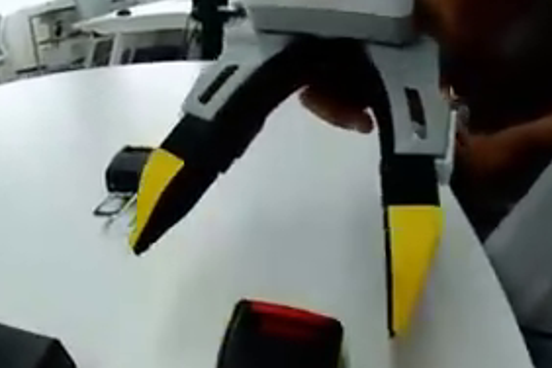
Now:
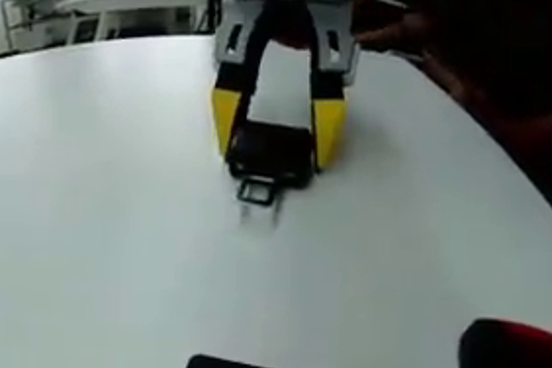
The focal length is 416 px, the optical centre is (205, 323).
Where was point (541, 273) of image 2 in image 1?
hidden
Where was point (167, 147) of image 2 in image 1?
[81, 167]
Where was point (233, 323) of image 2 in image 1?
[60, 299]
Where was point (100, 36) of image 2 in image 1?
[115, 57]
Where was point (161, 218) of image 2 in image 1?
[48, 224]
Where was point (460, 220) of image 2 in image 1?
[321, 215]
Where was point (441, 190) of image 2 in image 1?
[315, 190]
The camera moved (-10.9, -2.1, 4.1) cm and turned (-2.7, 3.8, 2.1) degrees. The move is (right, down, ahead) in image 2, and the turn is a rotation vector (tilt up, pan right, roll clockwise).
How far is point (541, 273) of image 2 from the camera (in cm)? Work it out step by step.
Same point in image 1: hidden, so can't triangulate
Depth ≈ 19.9 cm
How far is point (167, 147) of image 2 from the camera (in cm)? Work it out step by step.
Same point in image 1: (81, 167)
Lens distortion: too large to triangulate
Depth ≈ 28.0 cm
